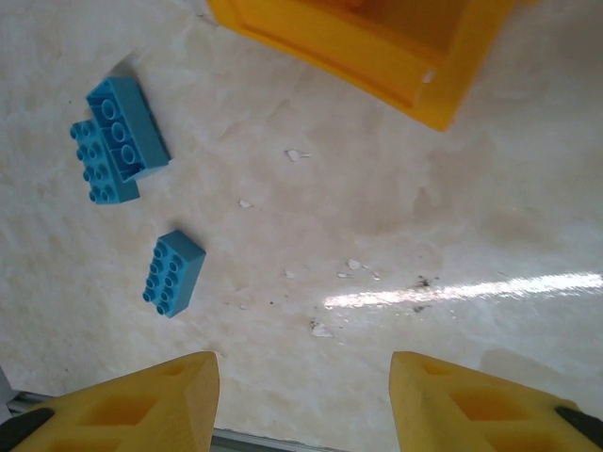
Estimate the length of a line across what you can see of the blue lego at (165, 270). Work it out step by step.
True size ≈ 3.6 cm
Opposite edges: (150, 265), (195, 281)
Apparent size = √((195 − 150)² + (281 − 265)²) = 48 px
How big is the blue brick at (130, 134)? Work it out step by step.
True size ≈ 6.7 cm
Opposite edges: (106, 78), (147, 174)
Apparent size = √((147 − 106)² + (174 − 78)²) = 104 px
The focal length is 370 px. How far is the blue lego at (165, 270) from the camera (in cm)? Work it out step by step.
Depth = focal length × true size ÷ apparent size = 370 × 3.6 ÷ 48 = 27.8 cm
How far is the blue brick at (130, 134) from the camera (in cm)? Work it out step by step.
Depth = focal length × true size ÷ apparent size = 370 × 6.7 ÷ 104 = 23.8 cm
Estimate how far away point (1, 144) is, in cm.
37.9
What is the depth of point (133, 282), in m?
0.337
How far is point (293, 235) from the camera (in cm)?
23.3
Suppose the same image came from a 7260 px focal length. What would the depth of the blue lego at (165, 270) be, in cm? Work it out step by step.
Depth = focal length × true size ÷ apparent size = 7260 × 3.6 ÷ 48 = 544.5 cm
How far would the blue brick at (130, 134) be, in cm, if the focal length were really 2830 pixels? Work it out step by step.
Depth = focal length × true size ÷ apparent size = 2830 × 6.7 ÷ 104 = 182.3 cm
